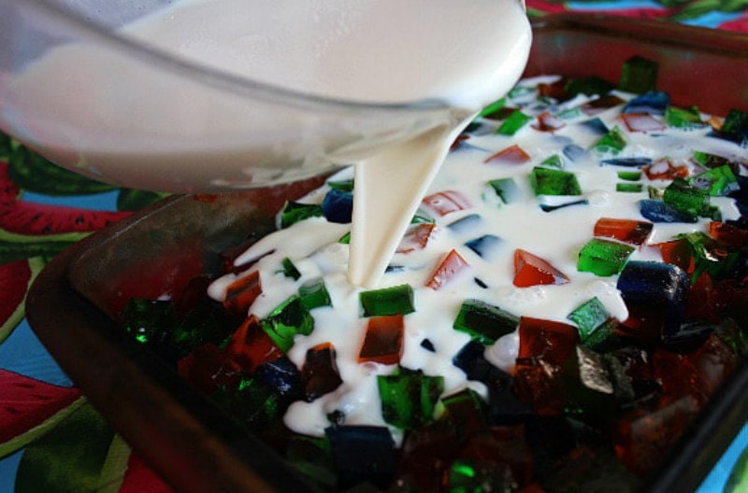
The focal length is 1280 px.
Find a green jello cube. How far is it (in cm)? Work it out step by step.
Position in the image: (409, 398)
Endpoints: (381, 404), (443, 389)
Span in pixels = √((443 − 381)² + (404 − 389)²) = 64 px
Actual span ≈ 1.6 cm
Distance from the camera = focal length × actual span ÷ span in pixels = 1280 × 1.6 ÷ 64 = 32.0 cm
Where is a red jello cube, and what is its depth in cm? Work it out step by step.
Position in the image: (546, 340)
Endpoints: (520, 336), (577, 344)
Span in pixels = √((577 − 520)² + (344 − 336)²) = 58 px
Actual span ≈ 1.5 cm
Distance from the camera = focal length × actual span ÷ span in pixels = 1280 × 1.5 ÷ 58 = 33.1 cm
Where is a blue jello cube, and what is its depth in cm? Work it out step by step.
Position in the image: (654, 293)
Endpoints: (625, 265), (682, 319)
Span in pixels = √((682 − 625)² + (319 − 265)²) = 79 px
Actual span ≈ 2.2 cm
Distance from the camera = focal length × actual span ÷ span in pixels = 1280 × 2.2 ÷ 79 = 35.6 cm
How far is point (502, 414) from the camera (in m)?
0.324
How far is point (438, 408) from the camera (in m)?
0.329
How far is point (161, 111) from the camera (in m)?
0.288
